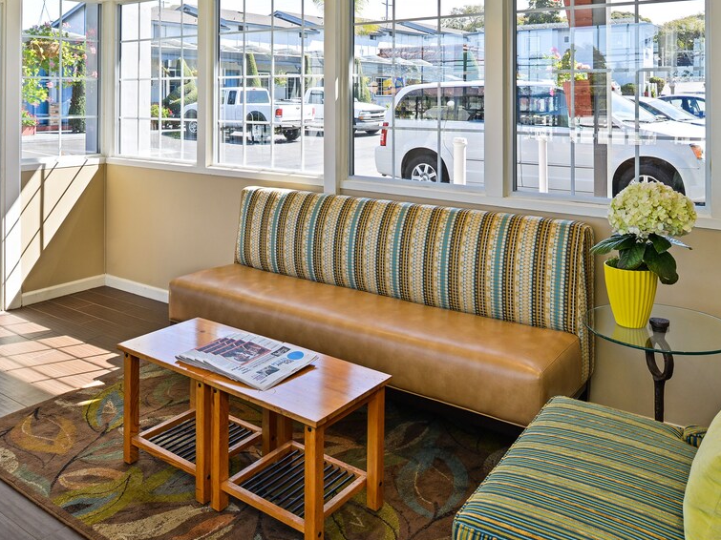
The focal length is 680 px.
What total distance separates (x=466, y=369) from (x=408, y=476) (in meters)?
0.47

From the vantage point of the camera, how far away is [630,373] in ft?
10.1

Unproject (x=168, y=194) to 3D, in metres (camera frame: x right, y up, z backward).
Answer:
(-1.36, 0.54, -4.85)

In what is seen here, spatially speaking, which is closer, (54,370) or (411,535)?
(411,535)

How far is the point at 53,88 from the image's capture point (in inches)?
190

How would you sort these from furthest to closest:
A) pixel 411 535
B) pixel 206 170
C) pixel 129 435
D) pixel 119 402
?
pixel 206 170 > pixel 119 402 > pixel 129 435 > pixel 411 535

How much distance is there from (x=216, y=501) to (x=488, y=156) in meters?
2.04

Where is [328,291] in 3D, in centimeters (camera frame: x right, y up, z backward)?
(-16, -11, -354)

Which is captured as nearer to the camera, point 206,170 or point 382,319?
point 382,319

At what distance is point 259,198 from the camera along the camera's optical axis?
13.3 ft

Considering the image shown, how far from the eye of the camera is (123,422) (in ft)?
9.21

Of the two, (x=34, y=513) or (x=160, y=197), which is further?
(x=160, y=197)

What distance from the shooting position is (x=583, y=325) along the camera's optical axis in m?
2.89

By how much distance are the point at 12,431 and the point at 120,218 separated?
251 cm

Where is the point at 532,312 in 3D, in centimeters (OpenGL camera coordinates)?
(76, -19, -302)

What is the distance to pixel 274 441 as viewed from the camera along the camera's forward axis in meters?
2.70

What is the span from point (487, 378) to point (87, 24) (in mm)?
4110

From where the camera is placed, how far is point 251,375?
7.68ft

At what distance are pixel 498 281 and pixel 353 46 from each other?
5.47ft

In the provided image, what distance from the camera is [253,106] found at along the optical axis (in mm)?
4352

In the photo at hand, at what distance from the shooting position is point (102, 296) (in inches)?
199

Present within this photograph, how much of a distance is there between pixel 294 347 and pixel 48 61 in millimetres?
3353

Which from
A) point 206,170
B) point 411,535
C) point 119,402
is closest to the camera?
point 411,535
